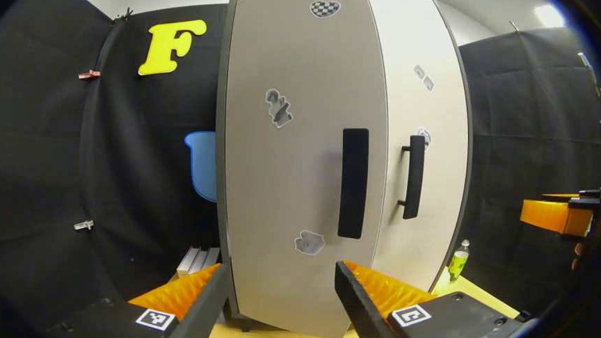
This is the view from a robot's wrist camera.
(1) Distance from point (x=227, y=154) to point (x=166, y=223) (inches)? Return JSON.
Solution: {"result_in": 26.9}
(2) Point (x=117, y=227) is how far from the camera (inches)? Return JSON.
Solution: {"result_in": 26.9}
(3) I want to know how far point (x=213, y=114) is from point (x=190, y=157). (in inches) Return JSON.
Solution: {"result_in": 8.5}
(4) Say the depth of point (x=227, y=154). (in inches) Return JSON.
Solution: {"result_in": 14.0}
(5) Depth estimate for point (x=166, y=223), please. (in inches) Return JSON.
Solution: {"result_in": 31.1}
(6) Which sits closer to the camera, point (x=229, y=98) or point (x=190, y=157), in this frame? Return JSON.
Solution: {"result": "point (x=229, y=98)"}
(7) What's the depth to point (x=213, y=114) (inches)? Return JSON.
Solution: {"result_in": 31.6}
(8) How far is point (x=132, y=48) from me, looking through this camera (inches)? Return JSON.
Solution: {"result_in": 25.4}
